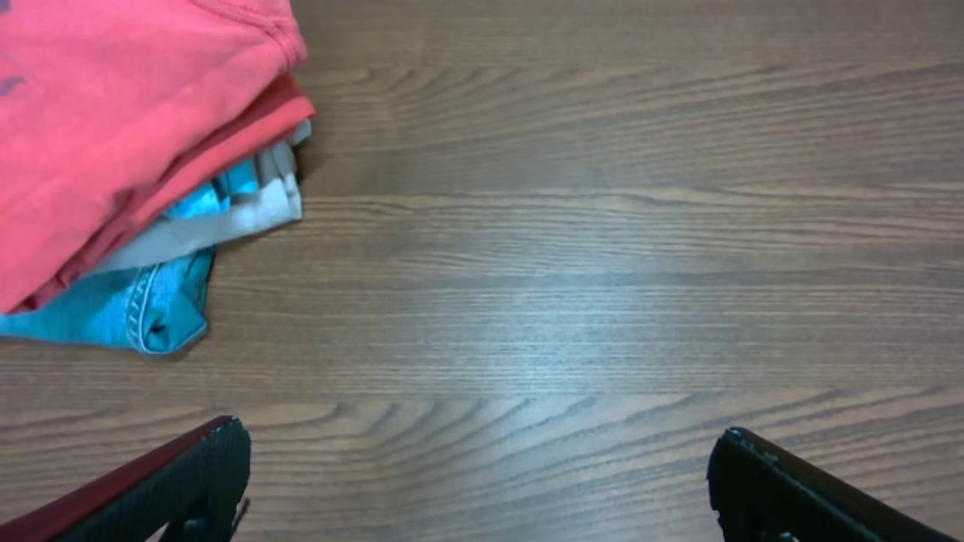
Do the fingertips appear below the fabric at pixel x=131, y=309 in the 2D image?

Yes.

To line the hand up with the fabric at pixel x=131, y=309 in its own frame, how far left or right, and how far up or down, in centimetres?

23.4 centimetres left, 9.2 centimetres down.

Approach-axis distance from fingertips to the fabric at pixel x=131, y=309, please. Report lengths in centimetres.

About 20.7 centimetres.

